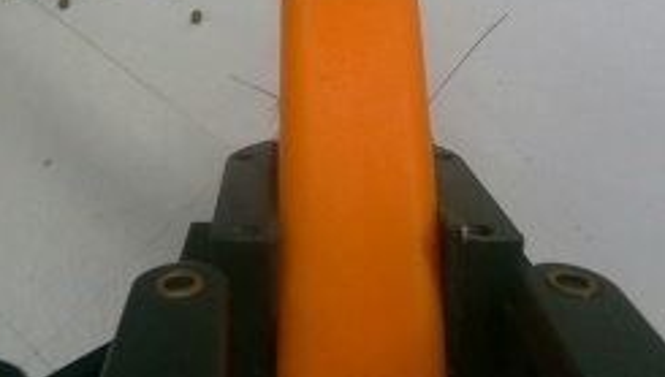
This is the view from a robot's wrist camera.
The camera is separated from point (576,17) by 269 mm.
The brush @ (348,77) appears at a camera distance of 92 mm.
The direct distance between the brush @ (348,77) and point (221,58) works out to 153 mm.
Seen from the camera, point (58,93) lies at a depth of 217 mm.
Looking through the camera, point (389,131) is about 89 mm away.
